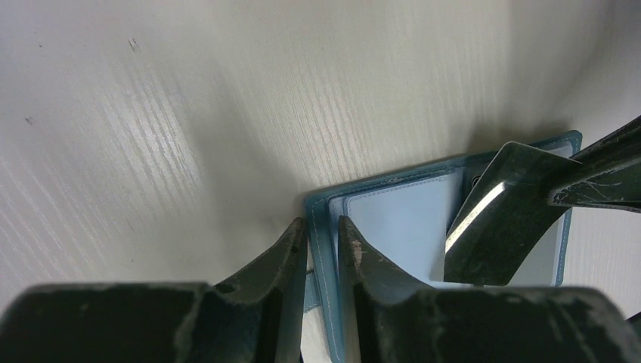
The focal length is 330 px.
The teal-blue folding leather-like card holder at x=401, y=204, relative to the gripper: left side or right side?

For the teal-blue folding leather-like card holder at x=401, y=204, it's right.

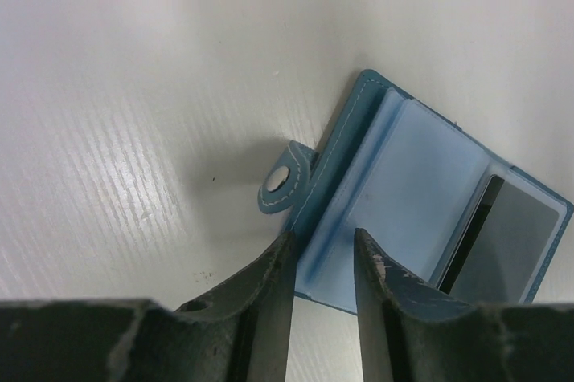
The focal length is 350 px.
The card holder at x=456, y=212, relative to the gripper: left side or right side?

For the card holder at x=456, y=212, it's right.

